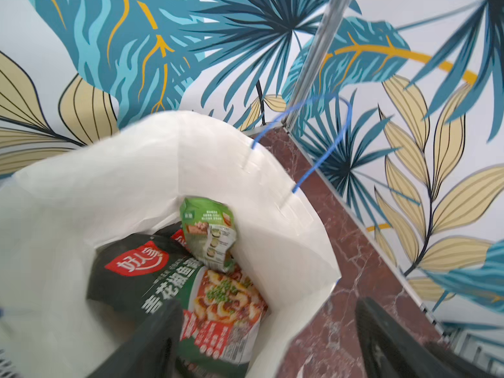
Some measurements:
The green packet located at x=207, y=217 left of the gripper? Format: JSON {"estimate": true}
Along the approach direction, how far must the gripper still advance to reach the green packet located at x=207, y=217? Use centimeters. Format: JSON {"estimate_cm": 25.6}
